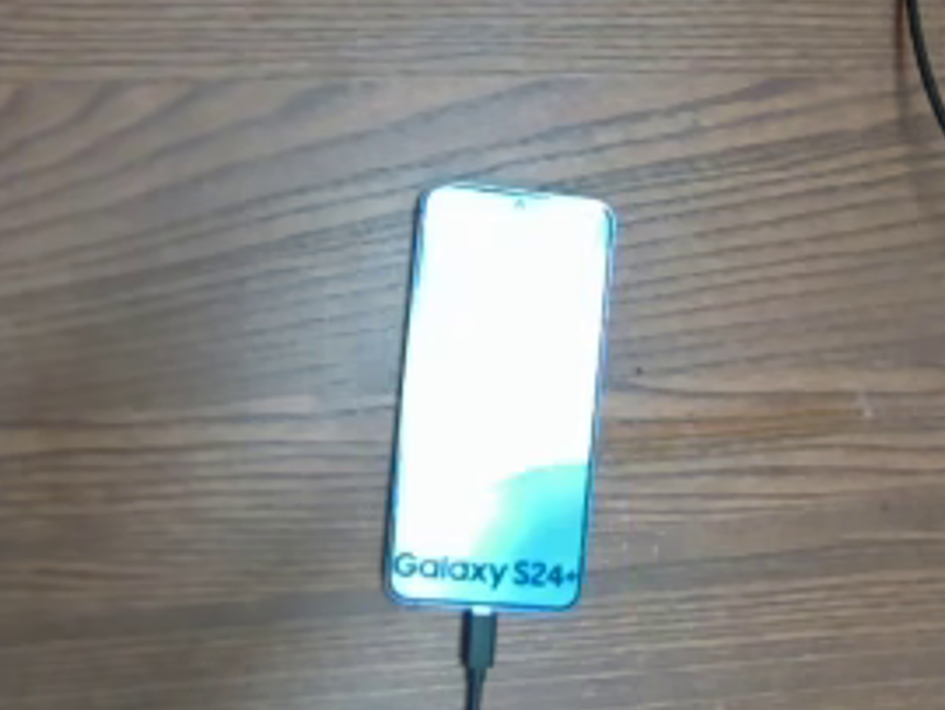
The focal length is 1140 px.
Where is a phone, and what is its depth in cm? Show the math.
Pixel: (512, 246)
Opposite edges: (481, 605), (517, 194)
Apparent size = sqrt((517 - 481)^2 + (605 - 194)^2) = 413 px
True size ≈ 15.6 cm
Depth = focal length * true size / apparent size = 1140 * 15.6 / 413 = 43.1 cm
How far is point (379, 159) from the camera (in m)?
0.435
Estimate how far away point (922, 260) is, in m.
0.476
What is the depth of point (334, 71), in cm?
43.3
